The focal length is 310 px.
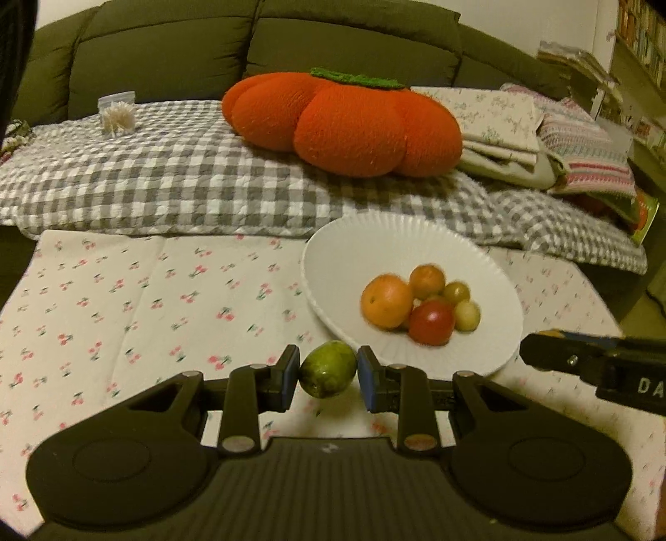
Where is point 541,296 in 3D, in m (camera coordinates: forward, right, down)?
(0.341, 0.282, 0.022)

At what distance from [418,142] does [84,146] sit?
1.665 ft

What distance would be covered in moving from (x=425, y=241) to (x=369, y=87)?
0.231 meters

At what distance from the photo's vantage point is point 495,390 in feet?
0.263

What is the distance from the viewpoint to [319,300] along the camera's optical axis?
0.232 metres

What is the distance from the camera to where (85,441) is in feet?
0.155

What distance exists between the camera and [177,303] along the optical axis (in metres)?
0.254

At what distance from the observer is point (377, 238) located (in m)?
0.329

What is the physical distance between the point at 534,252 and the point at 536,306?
0.402ft

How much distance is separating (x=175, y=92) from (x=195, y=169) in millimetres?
524

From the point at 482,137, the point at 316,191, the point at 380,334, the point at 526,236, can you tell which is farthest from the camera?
the point at 482,137

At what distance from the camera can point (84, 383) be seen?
0.573 ft

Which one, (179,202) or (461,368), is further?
(179,202)

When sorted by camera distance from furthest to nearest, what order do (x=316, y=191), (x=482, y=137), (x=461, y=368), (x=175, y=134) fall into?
(x=482, y=137) → (x=175, y=134) → (x=316, y=191) → (x=461, y=368)

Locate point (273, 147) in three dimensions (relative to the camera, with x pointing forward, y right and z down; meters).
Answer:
(0.345, -0.067, -0.159)

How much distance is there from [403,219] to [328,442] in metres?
0.312

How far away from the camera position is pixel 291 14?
0.609 metres

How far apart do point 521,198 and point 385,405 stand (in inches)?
22.00

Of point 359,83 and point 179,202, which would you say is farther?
point 359,83

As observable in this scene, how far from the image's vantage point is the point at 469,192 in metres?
0.435

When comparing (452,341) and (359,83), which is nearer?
(452,341)

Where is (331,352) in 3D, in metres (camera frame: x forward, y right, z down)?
(0.144, 0.001, 0.034)

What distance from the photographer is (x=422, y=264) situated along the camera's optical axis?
0.297 metres
